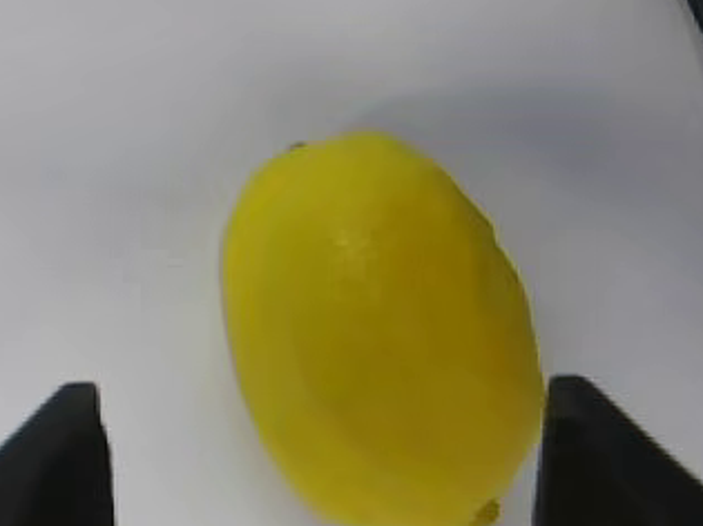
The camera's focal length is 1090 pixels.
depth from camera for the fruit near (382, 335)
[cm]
Around 16.8cm
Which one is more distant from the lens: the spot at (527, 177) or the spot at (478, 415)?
The spot at (527, 177)
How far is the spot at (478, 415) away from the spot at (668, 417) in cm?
Around 7.3cm
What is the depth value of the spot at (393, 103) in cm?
Around 23.4cm
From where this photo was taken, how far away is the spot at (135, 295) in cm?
Around 21.5cm
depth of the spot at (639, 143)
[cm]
Around 24.3cm
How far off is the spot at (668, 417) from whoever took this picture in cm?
Around 23.0cm
